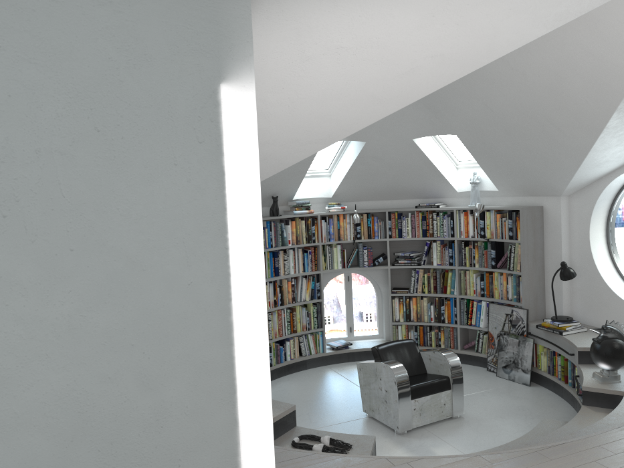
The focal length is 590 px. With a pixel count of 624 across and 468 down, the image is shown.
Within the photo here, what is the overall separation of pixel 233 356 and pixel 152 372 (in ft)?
1.17

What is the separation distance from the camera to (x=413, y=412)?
5.78m

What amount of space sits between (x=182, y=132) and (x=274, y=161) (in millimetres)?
1839

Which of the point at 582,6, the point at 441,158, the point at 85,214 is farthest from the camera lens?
the point at 441,158

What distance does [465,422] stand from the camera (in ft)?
19.5

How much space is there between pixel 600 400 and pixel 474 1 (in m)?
3.92

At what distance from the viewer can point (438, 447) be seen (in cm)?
543

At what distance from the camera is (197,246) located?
2.56 meters

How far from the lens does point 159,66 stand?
2.46 metres

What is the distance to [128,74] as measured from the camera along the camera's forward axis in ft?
7.91

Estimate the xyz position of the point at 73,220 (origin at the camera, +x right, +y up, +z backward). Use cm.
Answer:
(-95, 5, -237)

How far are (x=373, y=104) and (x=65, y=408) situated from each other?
250 centimetres

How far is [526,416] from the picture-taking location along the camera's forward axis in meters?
6.03

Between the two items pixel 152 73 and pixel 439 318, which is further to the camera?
pixel 439 318

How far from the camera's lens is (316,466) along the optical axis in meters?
3.72

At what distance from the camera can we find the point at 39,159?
230 centimetres

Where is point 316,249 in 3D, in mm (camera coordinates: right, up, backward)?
(63, -201, -7946)

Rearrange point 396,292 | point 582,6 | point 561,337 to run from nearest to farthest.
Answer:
1. point 582,6
2. point 561,337
3. point 396,292

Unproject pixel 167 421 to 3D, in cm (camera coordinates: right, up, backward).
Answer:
(-62, -80, -256)

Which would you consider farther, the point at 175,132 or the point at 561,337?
the point at 561,337

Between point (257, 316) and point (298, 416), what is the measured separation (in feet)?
13.0

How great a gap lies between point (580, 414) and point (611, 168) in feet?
8.53
